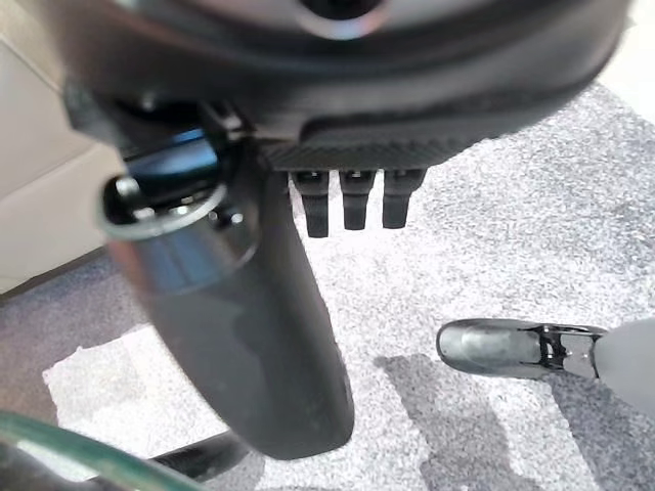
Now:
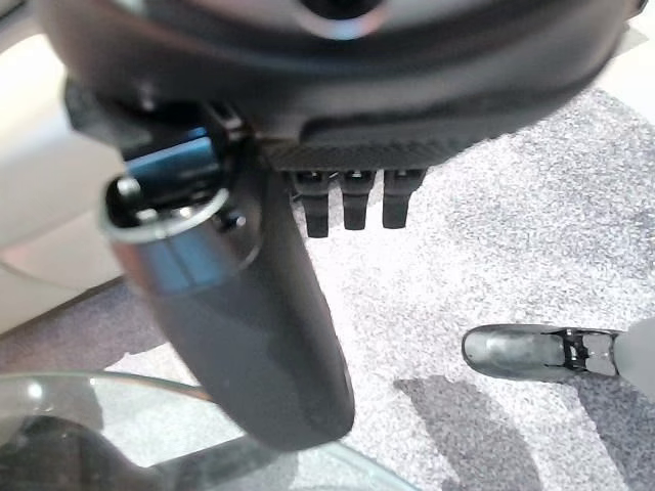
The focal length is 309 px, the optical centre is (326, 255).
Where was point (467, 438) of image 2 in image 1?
[439, 436]
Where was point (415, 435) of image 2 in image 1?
[385, 433]
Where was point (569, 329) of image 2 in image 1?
[546, 326]
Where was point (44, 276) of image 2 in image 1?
out of view
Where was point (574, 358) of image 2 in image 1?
[550, 356]
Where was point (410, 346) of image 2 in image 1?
[384, 340]
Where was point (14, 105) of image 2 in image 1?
out of view
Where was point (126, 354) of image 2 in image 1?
[78, 348]
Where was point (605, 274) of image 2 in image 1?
[583, 268]
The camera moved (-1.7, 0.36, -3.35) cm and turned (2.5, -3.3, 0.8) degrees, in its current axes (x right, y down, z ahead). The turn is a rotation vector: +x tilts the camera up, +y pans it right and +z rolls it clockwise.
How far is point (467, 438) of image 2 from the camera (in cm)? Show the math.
In image 1: (439, 436)
Lens distortion: small
Without the rotation = (439, 436) rotated by (-2.5, 3.3, -0.8) degrees = (466, 457)
Disparity in y = 457 − 438 = 19 px
Pixels from centre = 457 − 255 = 202 px
Depth = (focal length × move down − pixels from centre × move ahead) ÷ disparity = (309 × 0.36 − 202 × (-3.35)) ÷ 19 = (111.24 − (-676.7)) ÷ 19 = 787.94 ÷ 19 = 41.5 cm
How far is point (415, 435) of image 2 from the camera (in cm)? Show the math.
In image 1: (385, 433)
Lens distortion: small
Without the rotation = (385, 433) rotated by (-2.5, 3.3, -0.8) degrees = (408, 453)
Disparity in y = 453 − 435 = 18 px
Pixels from centre = 453 − 255 = 198 px
Depth = (focal length × move down − pixels from centre × move ahead) ÷ disparity = (309 × 0.36 − 198 × (-3.35)) ÷ 18 = (111.24 − (-663.3)) ÷ 18 = 774.54 ÷ 18 = 43.0 cm
